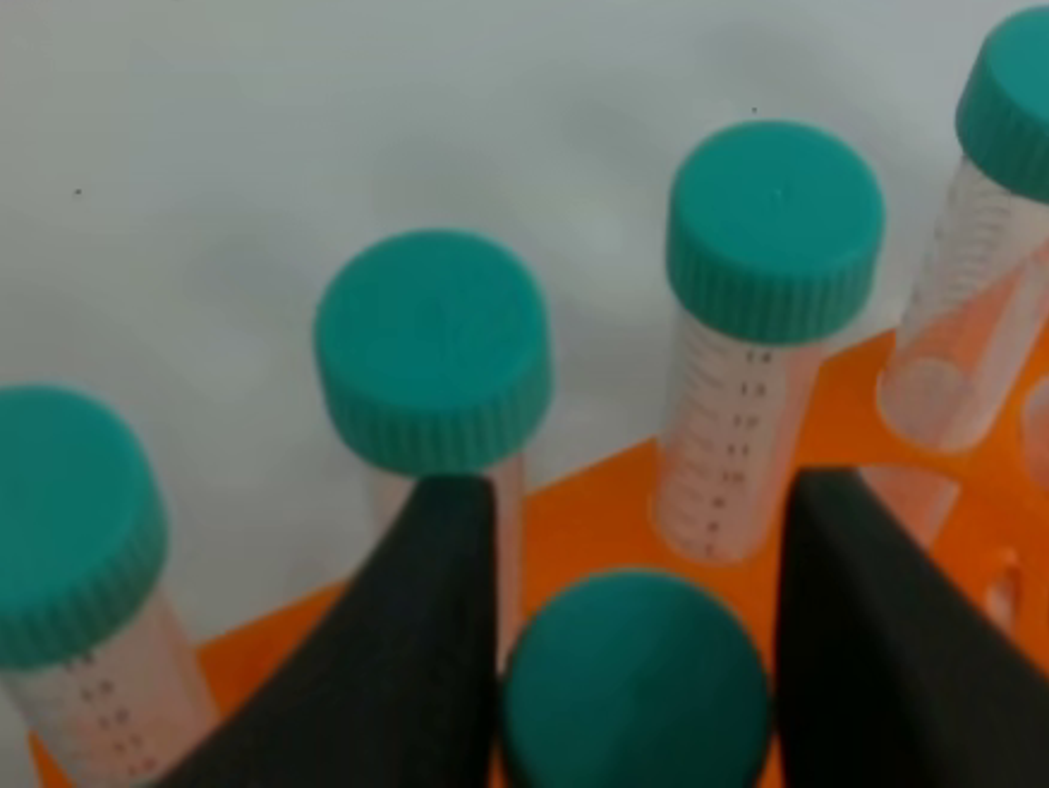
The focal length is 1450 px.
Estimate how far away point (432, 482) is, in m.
0.119
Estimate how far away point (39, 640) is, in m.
0.113
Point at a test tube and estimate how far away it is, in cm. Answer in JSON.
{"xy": [638, 683], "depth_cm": 10.1}
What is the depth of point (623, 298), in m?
0.289
